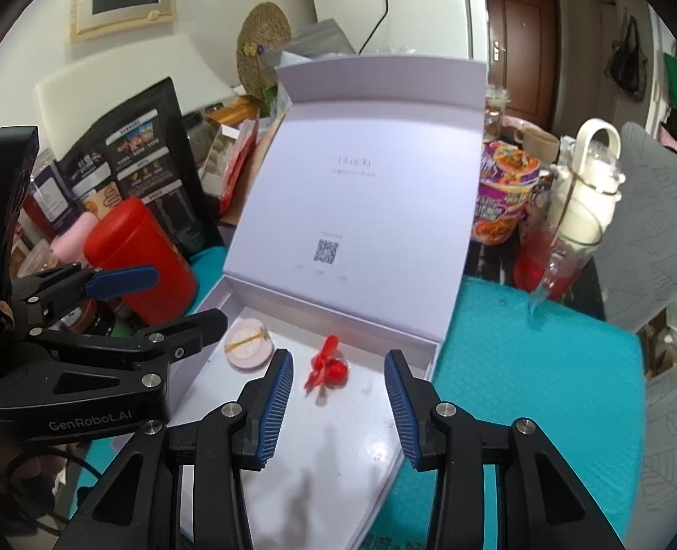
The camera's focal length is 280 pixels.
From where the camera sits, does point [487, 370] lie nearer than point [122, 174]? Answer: yep
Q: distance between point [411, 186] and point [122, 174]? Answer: The segment joining point [411, 186] and point [122, 174] has a length of 35.2 cm.
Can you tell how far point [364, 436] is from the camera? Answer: Point [364, 436] has a depth from the camera of 20.0 cm.
